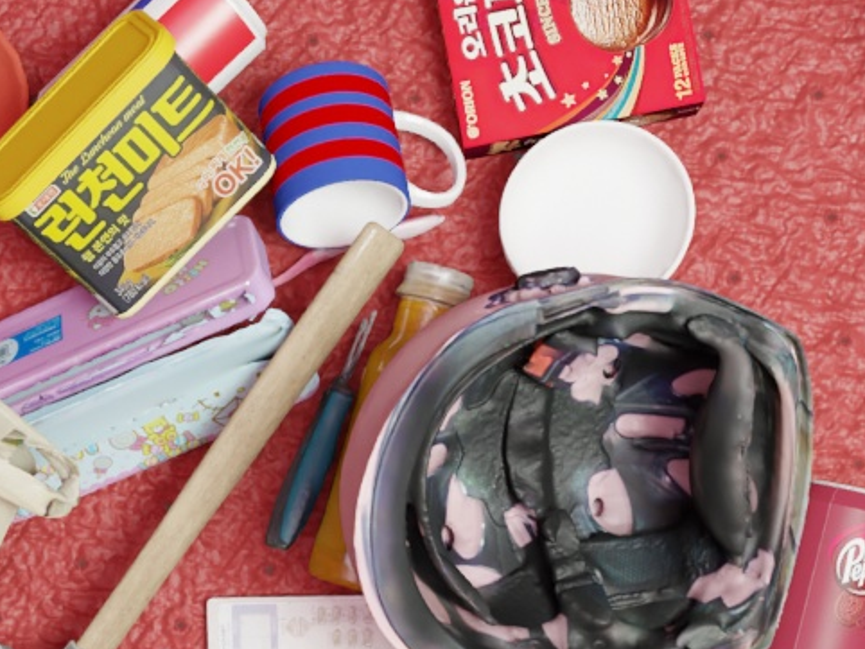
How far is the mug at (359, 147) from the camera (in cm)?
92.1
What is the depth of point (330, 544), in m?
0.904
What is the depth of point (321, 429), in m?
0.927
